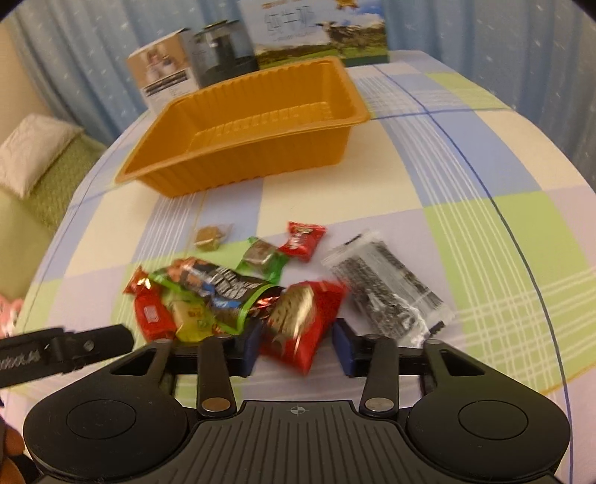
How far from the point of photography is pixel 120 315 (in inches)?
8.96

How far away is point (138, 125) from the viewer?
0.57 m

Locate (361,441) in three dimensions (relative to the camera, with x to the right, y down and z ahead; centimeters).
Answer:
(1.3, 3.7, 4.6)

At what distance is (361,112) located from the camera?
0.721 ft

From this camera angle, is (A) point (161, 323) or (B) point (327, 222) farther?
(B) point (327, 222)

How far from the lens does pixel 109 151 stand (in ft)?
1.70

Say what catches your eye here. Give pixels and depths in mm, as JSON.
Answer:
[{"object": "red-gold pack", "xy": [298, 324], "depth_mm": 134}]

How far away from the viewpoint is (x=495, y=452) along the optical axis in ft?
0.11

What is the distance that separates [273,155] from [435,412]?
25.3cm

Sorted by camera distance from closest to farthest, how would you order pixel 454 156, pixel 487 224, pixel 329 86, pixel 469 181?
pixel 487 224 → pixel 469 181 → pixel 454 156 → pixel 329 86

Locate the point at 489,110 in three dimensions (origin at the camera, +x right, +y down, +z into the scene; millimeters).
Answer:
(285, -218, 297)

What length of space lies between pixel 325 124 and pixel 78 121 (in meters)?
1.56

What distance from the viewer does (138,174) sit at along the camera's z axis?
247mm

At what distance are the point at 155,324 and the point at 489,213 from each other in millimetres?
285

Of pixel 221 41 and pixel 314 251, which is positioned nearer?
pixel 314 251

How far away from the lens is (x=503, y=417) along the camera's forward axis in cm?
4.3

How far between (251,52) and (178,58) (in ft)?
0.52

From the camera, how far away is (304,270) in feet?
0.70
